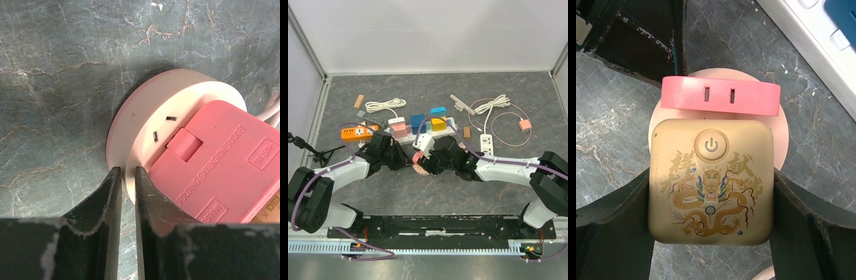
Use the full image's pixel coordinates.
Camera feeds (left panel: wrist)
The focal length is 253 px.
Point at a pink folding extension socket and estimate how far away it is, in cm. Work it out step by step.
Pixel: (223, 157)
Edges: (180, 129), (267, 201)
Size in the image = sqrt((267 - 180)**2 + (201 - 129)**2) = 113 px
Actual size ~ 5.8 cm
Depth = focal length * actual size / size in the image = 253 * 5.8 / 113 = 13.0 cm
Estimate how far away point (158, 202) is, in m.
0.092
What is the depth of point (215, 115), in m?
0.145
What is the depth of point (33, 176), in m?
0.140
